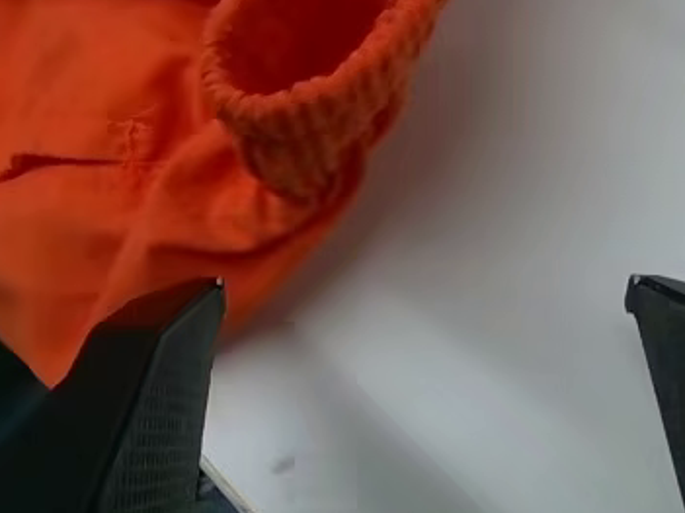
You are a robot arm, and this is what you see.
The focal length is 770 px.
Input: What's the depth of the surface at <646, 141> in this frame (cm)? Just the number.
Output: 14.4
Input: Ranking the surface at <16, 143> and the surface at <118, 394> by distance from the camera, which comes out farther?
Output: surface at <16, 143>
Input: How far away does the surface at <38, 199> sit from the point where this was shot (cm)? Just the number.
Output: 14.2
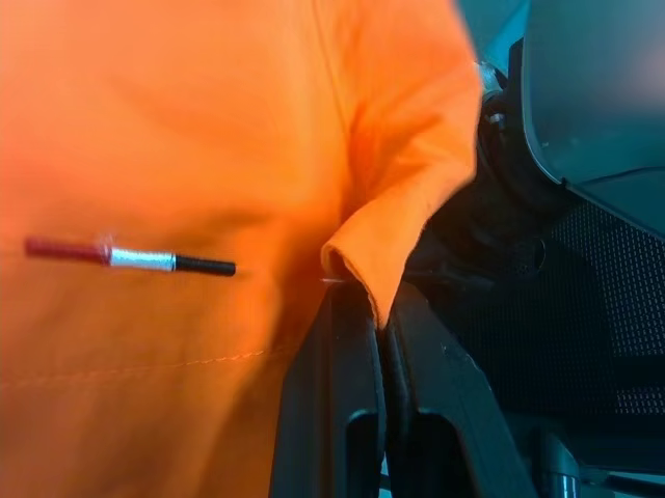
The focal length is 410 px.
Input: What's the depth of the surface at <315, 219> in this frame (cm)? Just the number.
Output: 10.4
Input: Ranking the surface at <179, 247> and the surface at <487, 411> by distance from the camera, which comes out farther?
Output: surface at <179, 247>
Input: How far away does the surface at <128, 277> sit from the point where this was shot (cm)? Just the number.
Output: 8.7
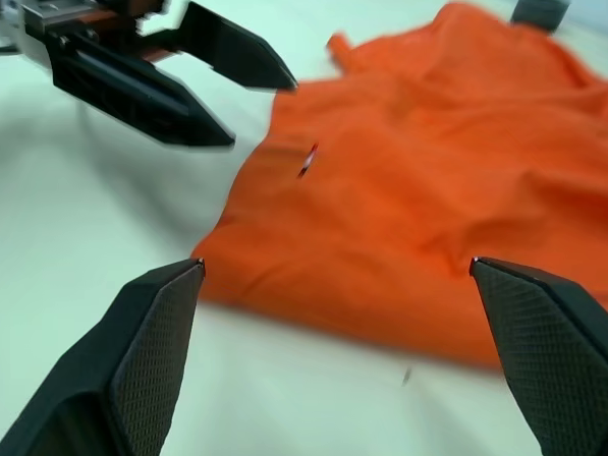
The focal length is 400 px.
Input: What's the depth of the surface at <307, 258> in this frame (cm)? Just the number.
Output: 19.8
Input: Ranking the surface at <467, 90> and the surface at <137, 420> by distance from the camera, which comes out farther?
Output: surface at <467, 90>
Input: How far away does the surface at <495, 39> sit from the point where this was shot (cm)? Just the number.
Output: 48.4
